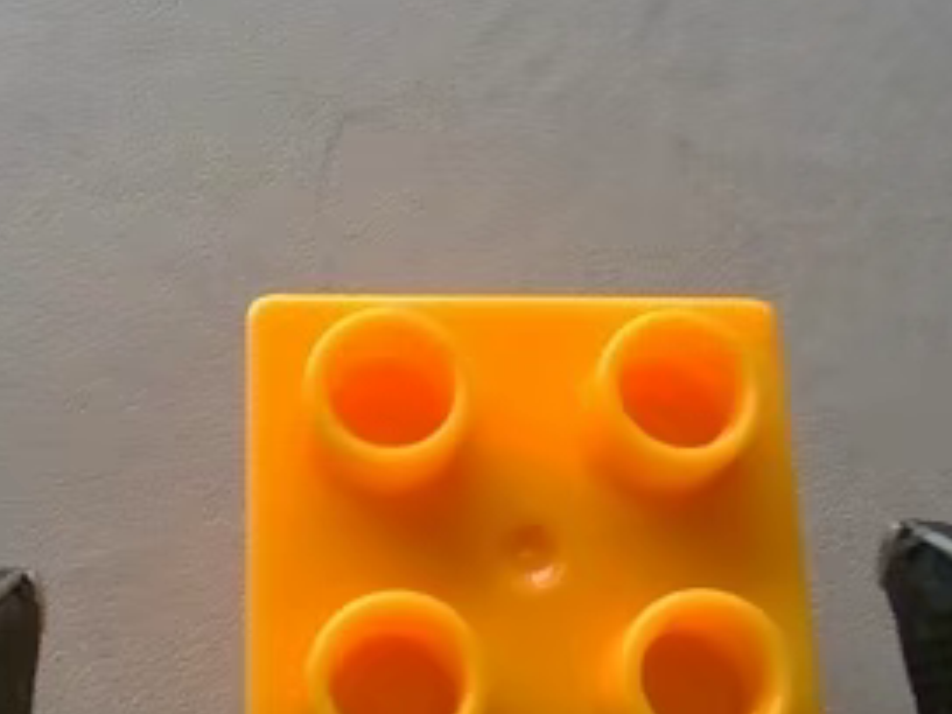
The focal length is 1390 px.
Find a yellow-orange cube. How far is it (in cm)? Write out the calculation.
Location: (533, 579)
Opposite edges: (245, 578), (802, 566)
Apparent size = sqrt((802 - 245)**2 + (578 - 566)**2) = 557 px
Real size ~ 3.7 cm
Depth = focal length * real size / apparent size = 1390 * 3.7 / 557 = 9.2 cm
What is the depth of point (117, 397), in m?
0.126
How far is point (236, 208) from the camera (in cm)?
13.3
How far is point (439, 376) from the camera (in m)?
0.093
